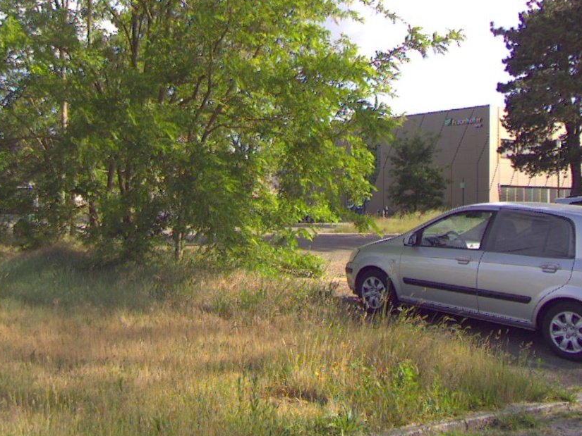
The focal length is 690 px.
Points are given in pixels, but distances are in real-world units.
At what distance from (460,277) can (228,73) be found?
3.65 meters

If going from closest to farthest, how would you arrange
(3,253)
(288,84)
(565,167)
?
(288,84)
(3,253)
(565,167)

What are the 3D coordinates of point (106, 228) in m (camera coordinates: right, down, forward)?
(-2.97, 0.17, 10.91)

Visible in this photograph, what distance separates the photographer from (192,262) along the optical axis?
10223 millimetres

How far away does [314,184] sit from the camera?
9.87 meters

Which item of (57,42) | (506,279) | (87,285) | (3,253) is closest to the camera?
(506,279)

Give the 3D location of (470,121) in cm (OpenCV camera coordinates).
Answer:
(1597, -849, 6686)

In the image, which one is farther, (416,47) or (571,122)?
(571,122)

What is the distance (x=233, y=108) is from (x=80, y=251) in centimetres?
339

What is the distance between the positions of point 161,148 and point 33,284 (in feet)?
8.20

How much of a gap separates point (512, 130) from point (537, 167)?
5.66 metres

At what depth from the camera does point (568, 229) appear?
7630 millimetres

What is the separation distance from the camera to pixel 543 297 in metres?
7.81

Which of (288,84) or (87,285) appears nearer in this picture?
(87,285)

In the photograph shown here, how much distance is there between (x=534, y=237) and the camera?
308 inches

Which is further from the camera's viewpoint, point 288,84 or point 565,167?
point 565,167

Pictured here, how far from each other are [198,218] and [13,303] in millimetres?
2470

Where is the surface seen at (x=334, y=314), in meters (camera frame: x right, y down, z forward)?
(0.44, 1.01, 7.86)

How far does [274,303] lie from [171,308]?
1260 mm

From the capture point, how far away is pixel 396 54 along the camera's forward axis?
11.4 m

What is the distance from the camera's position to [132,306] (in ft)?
26.7

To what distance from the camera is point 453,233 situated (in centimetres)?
953

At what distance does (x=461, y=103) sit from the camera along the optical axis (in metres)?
67.3
